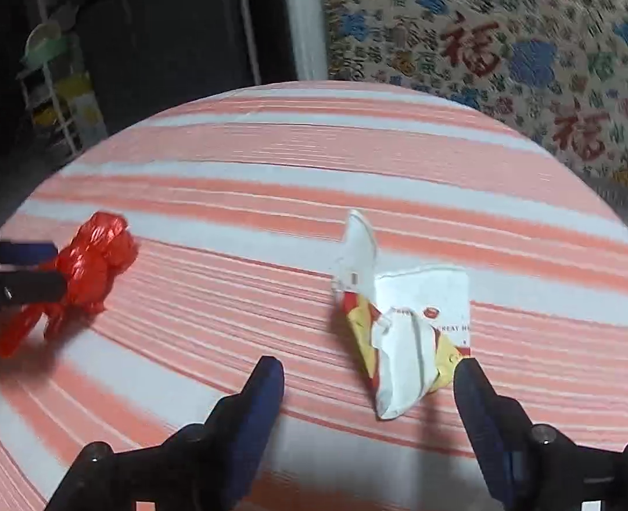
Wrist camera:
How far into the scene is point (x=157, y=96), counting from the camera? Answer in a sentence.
That's 0.889 m.
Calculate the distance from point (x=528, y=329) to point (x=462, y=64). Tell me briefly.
About 0.569 m.
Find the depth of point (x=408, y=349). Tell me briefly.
Approximately 0.148 m.
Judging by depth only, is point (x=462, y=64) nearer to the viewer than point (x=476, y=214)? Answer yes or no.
No.
